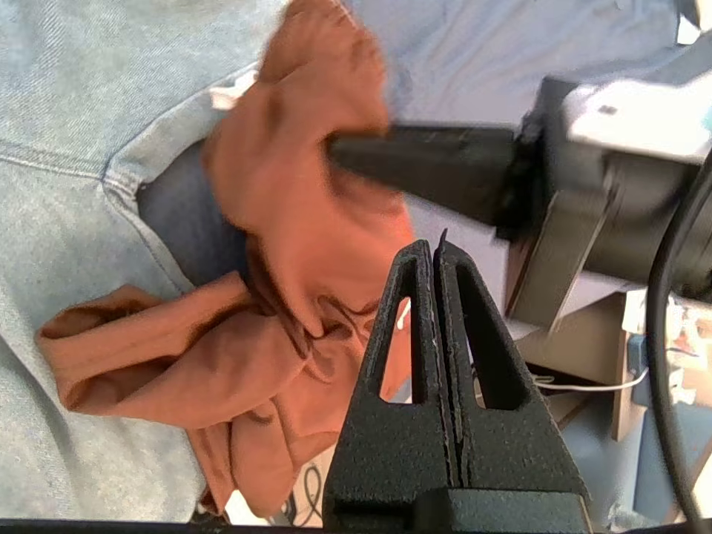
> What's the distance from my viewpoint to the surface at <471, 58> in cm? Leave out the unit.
51.0
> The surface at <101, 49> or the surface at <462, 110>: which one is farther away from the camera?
surface at <462, 110>
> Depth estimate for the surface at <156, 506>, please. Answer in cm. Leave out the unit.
32.4
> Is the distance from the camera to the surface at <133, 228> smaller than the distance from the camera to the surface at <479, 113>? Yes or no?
yes
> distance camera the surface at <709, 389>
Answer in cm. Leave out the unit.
128.7
